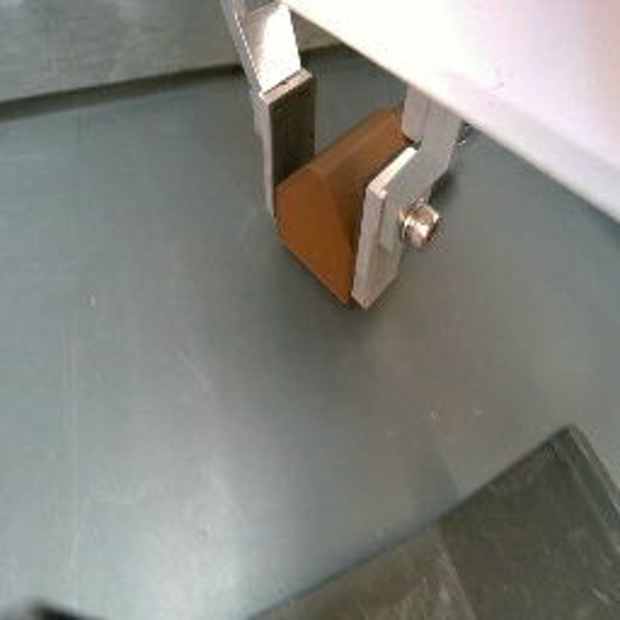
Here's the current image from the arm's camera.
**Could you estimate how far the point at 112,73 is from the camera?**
Estimated at 20.5 centimetres.

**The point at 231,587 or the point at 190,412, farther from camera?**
My answer is the point at 190,412.

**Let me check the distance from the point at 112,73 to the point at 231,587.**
Best guess: 20.3 centimetres.

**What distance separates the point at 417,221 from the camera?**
10.6 centimetres.

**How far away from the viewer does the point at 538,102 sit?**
I'd estimate 6.1 centimetres.

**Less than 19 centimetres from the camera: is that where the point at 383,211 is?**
yes

